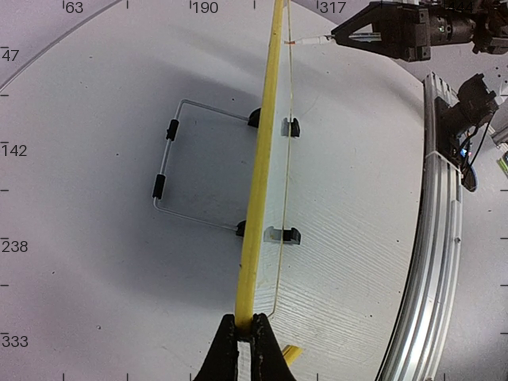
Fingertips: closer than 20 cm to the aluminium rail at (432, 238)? no
